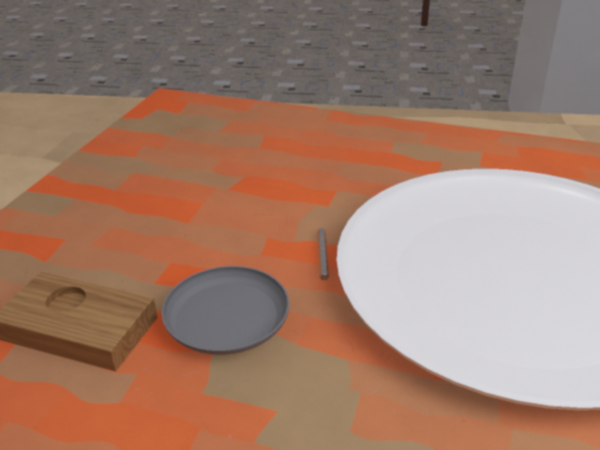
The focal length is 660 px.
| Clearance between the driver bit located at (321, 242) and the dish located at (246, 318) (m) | 0.028 |
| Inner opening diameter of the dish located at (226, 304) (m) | 0.067 |
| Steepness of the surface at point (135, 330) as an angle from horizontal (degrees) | 89 |
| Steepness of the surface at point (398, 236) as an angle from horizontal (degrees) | 13 |
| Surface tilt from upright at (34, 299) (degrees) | 90 |
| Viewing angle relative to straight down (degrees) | 56 |
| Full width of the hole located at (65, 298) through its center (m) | 0.021 |
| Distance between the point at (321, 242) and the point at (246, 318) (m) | 0.080 |
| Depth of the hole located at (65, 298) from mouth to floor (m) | 0.005 |
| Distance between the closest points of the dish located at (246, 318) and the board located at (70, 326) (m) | 0.005 |
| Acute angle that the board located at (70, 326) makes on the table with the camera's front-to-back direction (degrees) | 70 |
